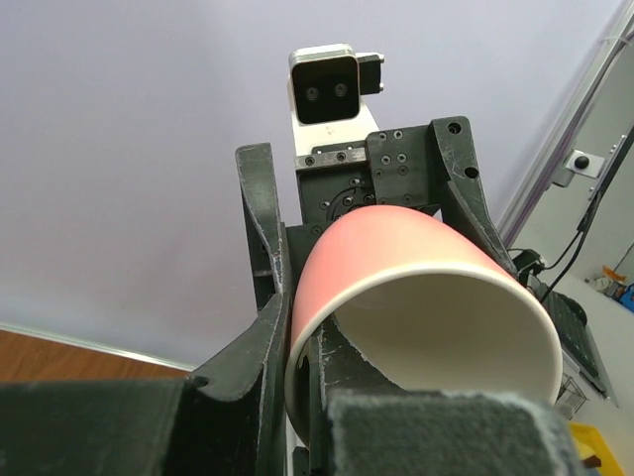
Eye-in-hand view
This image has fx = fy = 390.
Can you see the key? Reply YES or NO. NO
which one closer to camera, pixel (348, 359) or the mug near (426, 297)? I'd say pixel (348, 359).
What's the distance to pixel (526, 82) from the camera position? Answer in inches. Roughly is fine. I'd say 26 inches.
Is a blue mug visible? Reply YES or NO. NO
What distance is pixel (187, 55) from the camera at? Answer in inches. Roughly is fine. Depth: 23 inches.
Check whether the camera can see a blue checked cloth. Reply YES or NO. NO
